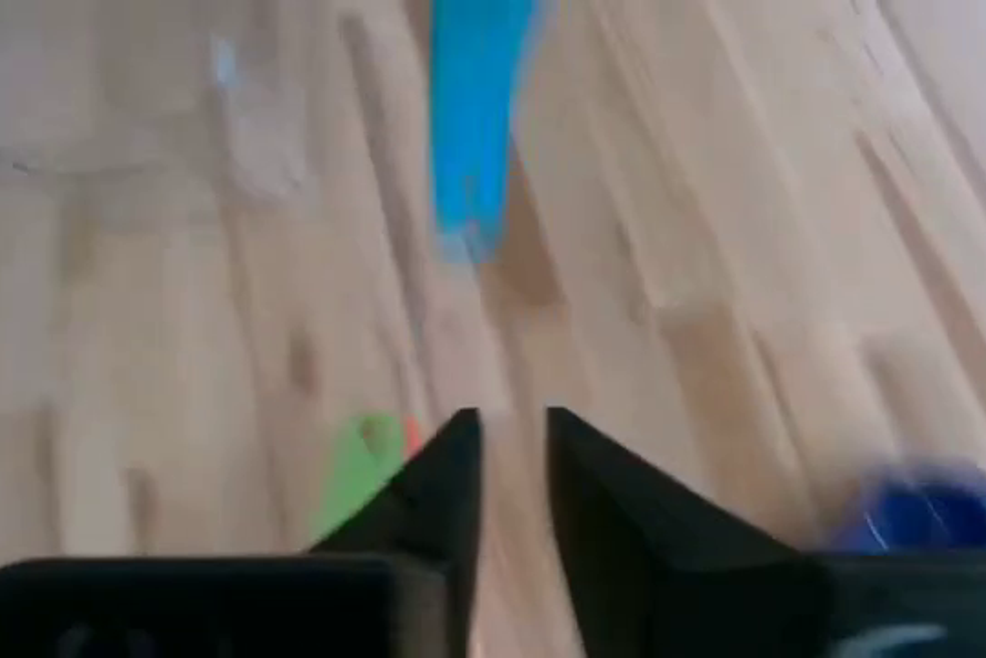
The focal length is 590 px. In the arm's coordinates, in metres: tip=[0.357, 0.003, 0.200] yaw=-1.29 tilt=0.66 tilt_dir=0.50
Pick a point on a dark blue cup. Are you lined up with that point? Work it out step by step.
Dark blue cup: pixel (928, 512)
Spot straight below the gripper: (548, 477)
Offset right in the image ≈ 0.171 m
Offset up in the image ≈ -0.018 m
Image right, in the arm's axes = (cos(yaw), sin(yaw)) = (cos(-1.29), sin(-1.29)) = (0.277, -0.961)
Image up, in the arm's axes = (-sin(yaw), cos(yaw)) = (0.961, 0.277)
Move = offset right × image right + offset up × image up = 0.171 × (0.277, -0.961) + (-0.018) × (0.961, 0.277) = (0.030, -0.169) m
New position = tip + move = (0.357, 0.003) + (0.030, -0.169) = (0.387, -0.166) m
Distance to move = √(0.030² + (-0.169)²) = 0.172 m
Lined up (within 0.02 m)? 0.172 ≥ 0.02, so no
